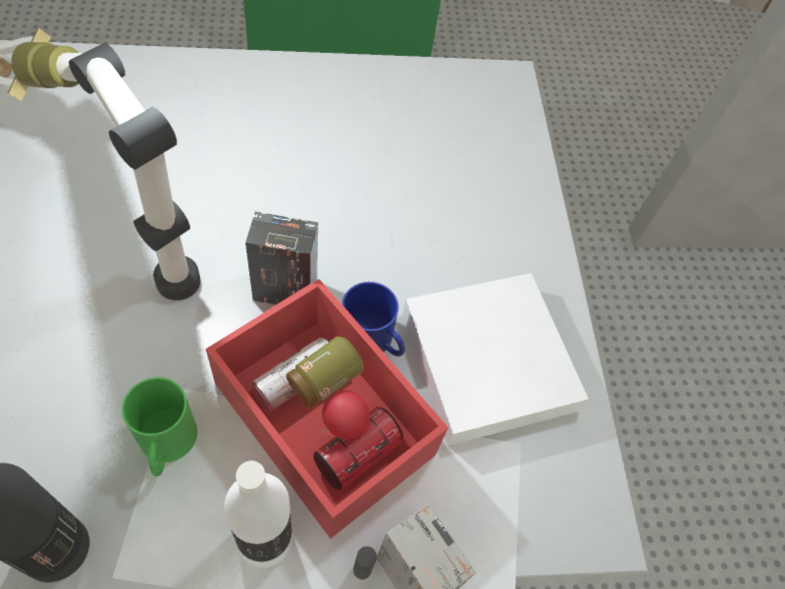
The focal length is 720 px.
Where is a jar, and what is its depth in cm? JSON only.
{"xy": [325, 371], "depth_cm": 100.2}
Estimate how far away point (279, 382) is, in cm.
108.1
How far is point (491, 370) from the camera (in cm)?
113.0
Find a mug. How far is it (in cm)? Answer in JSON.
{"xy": [157, 415], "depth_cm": 108.9}
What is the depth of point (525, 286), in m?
1.22
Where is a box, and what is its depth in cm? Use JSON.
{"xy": [492, 357], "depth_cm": 114.2}
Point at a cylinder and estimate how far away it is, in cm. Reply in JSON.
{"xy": [364, 562], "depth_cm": 92.8}
